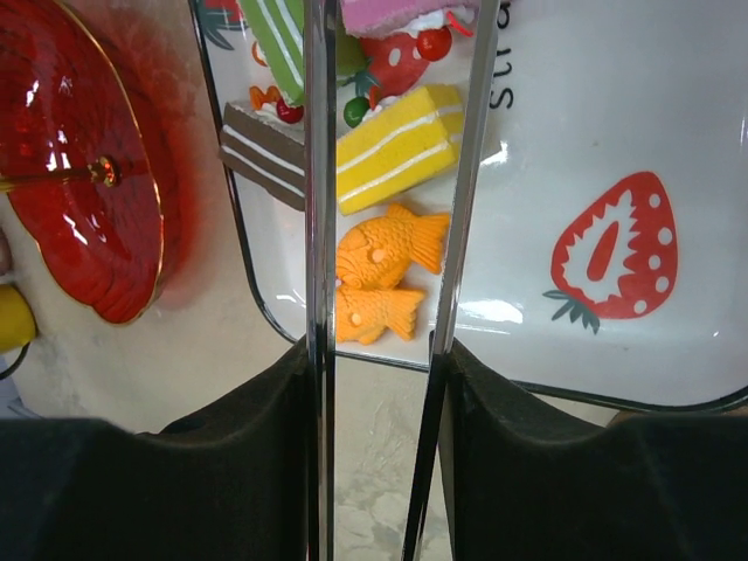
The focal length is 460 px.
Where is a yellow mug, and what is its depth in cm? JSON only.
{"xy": [16, 318], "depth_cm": 55.4}
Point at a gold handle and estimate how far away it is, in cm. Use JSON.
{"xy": [99, 172], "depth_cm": 35.3}
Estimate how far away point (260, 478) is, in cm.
6.4
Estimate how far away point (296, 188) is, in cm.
22.8
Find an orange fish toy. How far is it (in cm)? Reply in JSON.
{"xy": [378, 250], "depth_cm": 22.1}
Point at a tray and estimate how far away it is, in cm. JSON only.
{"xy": [605, 268], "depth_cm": 18.5}
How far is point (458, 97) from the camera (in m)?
0.192
